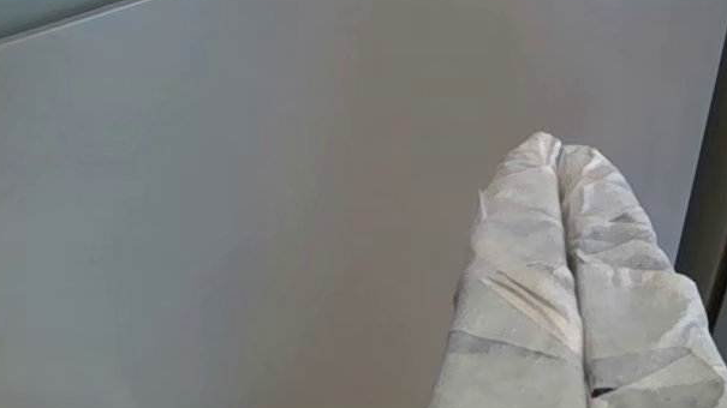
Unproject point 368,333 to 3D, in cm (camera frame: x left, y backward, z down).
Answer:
(-0.4, -44.4, 7.2)

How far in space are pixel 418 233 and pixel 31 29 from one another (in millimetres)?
217

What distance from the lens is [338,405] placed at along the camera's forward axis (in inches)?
18.28

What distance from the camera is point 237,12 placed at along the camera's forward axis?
29.2 cm

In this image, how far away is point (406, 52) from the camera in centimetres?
34.7

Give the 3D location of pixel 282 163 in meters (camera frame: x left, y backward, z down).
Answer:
(0.033, -0.343, -0.017)

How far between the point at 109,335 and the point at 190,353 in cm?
4.3

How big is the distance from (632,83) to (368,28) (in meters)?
0.213

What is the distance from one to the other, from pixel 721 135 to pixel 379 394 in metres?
0.338

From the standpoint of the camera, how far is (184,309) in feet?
1.164

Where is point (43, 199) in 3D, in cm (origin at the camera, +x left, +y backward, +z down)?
(10.9, -29.2, -0.1)

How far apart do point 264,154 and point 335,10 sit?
66mm

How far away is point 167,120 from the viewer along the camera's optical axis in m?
0.301

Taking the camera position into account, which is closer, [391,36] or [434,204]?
[391,36]

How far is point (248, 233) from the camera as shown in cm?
35.2

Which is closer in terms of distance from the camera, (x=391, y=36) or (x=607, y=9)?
(x=391, y=36)

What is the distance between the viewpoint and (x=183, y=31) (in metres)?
0.286

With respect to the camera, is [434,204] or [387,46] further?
[434,204]

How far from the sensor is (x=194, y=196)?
1.070ft

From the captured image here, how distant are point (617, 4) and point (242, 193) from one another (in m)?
0.227

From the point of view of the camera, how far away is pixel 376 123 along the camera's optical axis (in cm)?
36.0
